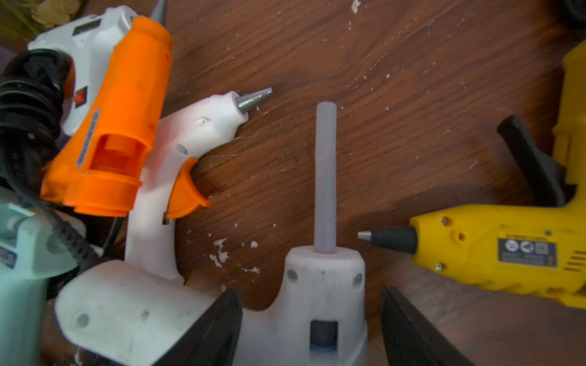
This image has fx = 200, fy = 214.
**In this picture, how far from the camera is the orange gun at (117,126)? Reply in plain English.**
From the lens, the orange gun at (117,126) is about 10.6 centimetres away.

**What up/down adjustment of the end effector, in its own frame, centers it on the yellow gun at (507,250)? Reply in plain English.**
In the gripper frame, the vertical correction needed to align with the yellow gun at (507,250) is 2.4 centimetres up.

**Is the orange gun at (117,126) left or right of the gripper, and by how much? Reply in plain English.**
Measured sideways from the fingers, the position of the orange gun at (117,126) is 10.2 centimetres to the left.

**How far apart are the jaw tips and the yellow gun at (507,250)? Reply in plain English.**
The separation between the fingertips and the yellow gun at (507,250) measures 8.7 centimetres.

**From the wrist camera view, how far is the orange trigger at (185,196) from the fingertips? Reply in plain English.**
Straight-line range from the fingertips to the orange trigger at (185,196): 10.8 centimetres.

